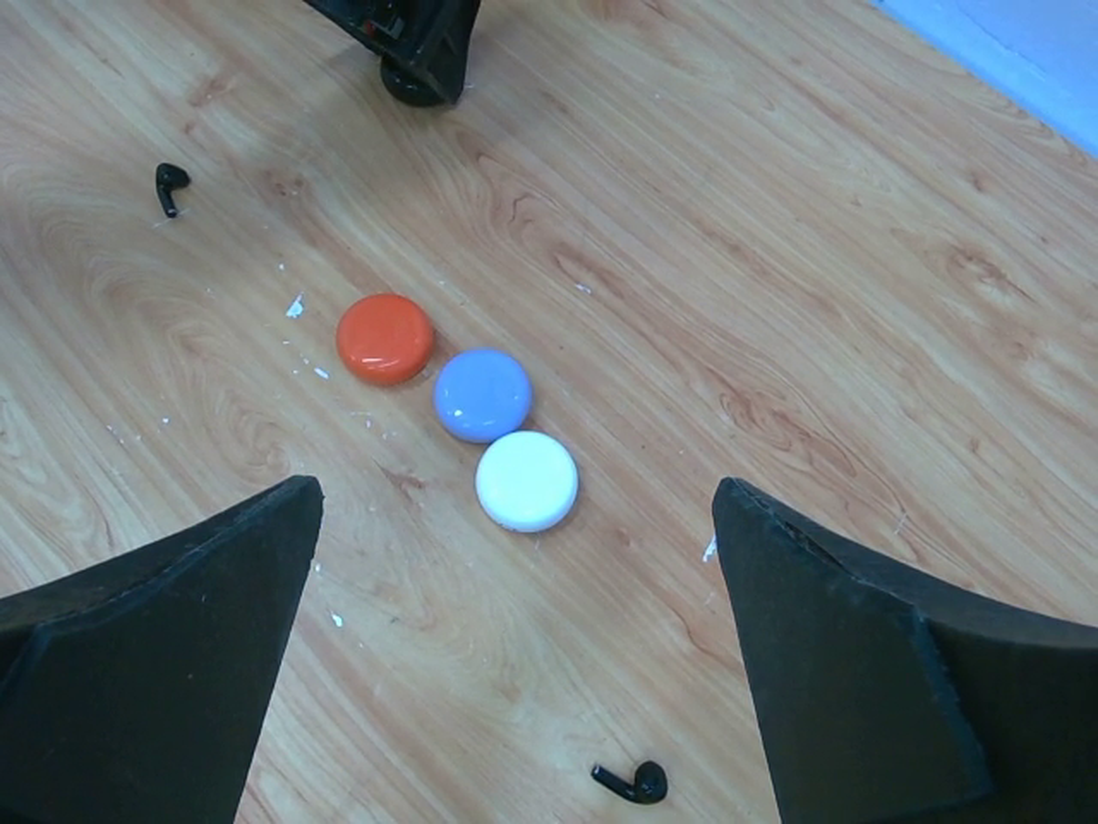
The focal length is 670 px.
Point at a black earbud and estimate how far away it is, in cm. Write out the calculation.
Position in the image: (649, 780)
Endpoints: (605, 787), (667, 781)
Span in the image = √((667 − 605)² + (787 − 781)²) = 62 px
True span ≈ 2.7 cm
Depth = focal length × true span / span in the image = 670 × 2.7 / 62 = 29.2 cm
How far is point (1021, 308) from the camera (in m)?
0.41
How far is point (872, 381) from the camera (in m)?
0.38
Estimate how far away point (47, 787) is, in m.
0.07
